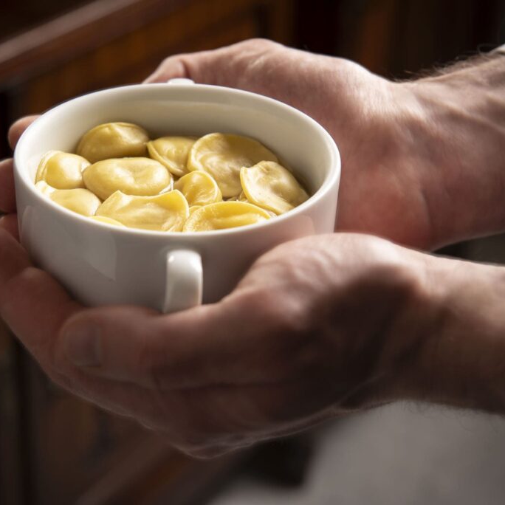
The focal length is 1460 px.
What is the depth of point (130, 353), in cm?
49.3
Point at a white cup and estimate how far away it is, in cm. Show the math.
Position in the image: (157, 252)
Edges: (21, 233), (338, 154)
Size in pixels = sqrt((338 - 21)^2 + (233 - 154)^2) = 327 px
True size ≈ 11.4 cm
Depth = focal length * true size / size in pixels = 1460 * 11.4 / 327 = 50.9 cm
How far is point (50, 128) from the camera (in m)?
0.550
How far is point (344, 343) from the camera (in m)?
0.508
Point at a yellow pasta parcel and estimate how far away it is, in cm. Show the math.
Position in the image: (147, 211)
Edges: (97, 209), (188, 213)
Size in pixels = sqrt((188 - 97)^2 + (213 - 209)^2) = 91 px
True size ≈ 3.2 cm
Depth = focal length * true size / size in pixels = 1460 * 3.2 / 91 = 51.3 cm
